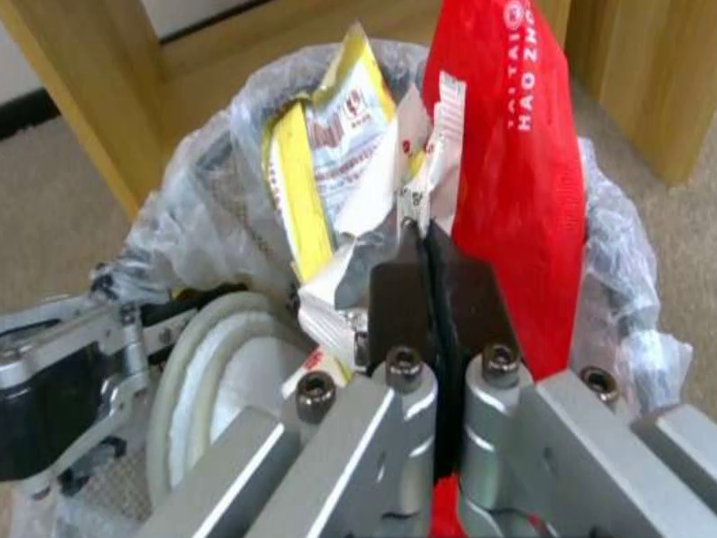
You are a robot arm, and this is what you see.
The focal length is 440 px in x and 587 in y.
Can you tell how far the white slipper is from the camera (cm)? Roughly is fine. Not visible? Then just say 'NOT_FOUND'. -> NOT_FOUND
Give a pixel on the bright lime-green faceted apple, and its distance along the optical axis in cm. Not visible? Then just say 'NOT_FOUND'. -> NOT_FOUND
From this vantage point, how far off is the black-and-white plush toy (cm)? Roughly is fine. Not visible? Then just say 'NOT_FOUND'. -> NOT_FOUND
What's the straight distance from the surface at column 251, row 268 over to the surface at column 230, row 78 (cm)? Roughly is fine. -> Looks like 59 centimetres.
